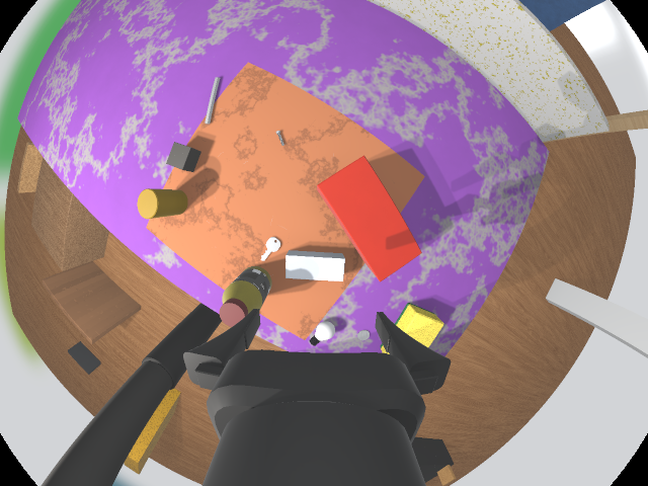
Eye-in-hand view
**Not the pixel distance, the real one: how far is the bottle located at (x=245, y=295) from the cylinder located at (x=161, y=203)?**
6.3in

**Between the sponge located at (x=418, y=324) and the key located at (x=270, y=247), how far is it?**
9.7in

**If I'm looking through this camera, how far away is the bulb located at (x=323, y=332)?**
12.9in

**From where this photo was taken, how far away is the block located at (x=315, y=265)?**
11.9in

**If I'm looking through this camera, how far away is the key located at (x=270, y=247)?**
12.9in

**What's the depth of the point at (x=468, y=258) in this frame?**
13.6in

